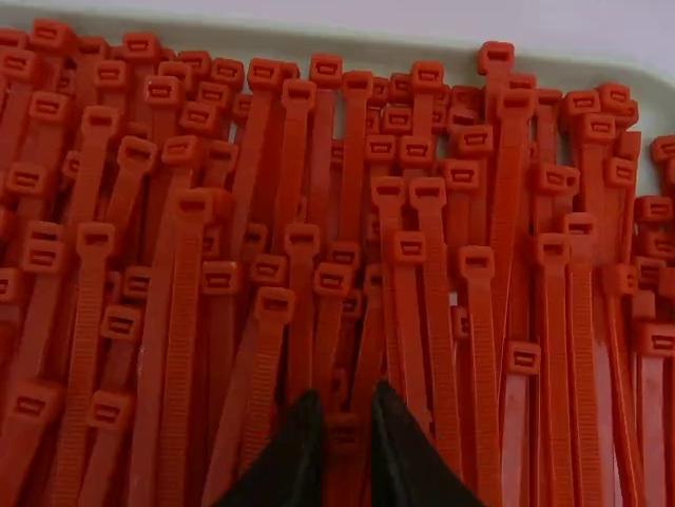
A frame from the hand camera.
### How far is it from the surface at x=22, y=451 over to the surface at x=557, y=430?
0.124 m

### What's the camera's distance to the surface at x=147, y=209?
0.107 m

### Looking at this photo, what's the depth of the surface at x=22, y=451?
0.090 m

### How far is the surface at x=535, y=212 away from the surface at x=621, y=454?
0.065 m

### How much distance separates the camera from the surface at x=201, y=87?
0.117 m

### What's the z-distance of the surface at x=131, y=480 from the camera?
0.089 m

